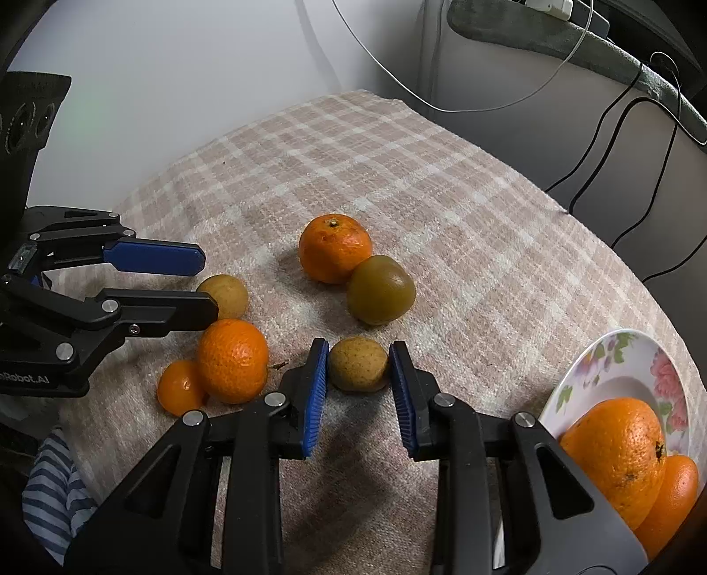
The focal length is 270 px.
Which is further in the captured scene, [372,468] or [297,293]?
[297,293]

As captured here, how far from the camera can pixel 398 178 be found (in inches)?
8.09

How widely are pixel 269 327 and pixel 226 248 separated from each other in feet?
0.22

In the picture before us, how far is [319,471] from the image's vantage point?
0.10 metres

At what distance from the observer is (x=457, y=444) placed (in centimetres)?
5.8

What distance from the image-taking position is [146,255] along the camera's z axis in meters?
0.11

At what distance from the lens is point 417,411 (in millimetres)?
74

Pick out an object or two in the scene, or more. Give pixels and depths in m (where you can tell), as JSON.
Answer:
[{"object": "small orange", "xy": [180, 387], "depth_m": 0.098}, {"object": "large mandarin", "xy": [335, 248], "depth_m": 0.132}, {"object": "flowered plate", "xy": [592, 367]}, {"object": "small brown fruit", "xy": [359, 365], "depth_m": 0.105}, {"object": "green-brown fruit", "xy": [380, 290], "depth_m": 0.122}]

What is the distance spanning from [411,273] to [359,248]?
0.04 metres

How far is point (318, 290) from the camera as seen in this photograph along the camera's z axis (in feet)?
0.49

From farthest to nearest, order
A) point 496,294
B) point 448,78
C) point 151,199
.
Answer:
1. point 448,78
2. point 151,199
3. point 496,294

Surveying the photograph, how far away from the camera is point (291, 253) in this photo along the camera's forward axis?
0.16m

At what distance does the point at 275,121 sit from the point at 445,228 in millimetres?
237

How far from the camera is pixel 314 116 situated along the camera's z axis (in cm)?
27.6

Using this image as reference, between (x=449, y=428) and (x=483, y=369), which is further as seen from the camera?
(x=483, y=369)

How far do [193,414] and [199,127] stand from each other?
12.21 inches

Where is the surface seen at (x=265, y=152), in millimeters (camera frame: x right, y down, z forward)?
(-87, -122, 232)

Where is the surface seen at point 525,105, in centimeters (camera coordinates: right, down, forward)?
(23.6, -24.2, 26.6)
